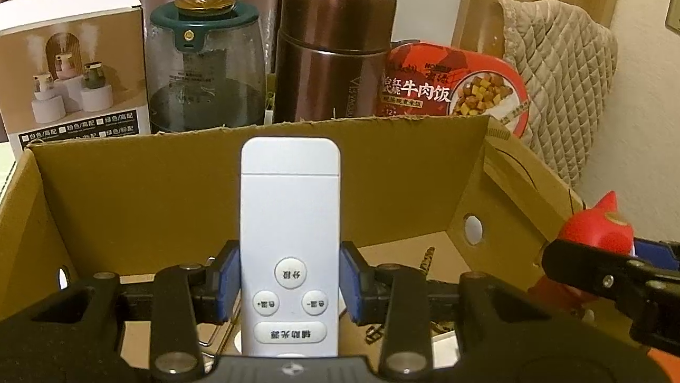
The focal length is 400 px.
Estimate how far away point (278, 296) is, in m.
0.135
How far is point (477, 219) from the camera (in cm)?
30.8
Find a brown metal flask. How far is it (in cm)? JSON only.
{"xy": [332, 51], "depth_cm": 35.1}
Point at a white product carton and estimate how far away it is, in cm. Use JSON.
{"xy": [65, 67], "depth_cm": 26.8}
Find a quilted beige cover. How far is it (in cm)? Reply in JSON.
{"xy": [561, 67], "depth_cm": 54.6}
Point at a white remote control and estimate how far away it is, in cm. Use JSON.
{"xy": [289, 241], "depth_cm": 14.2}
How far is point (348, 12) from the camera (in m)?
0.332
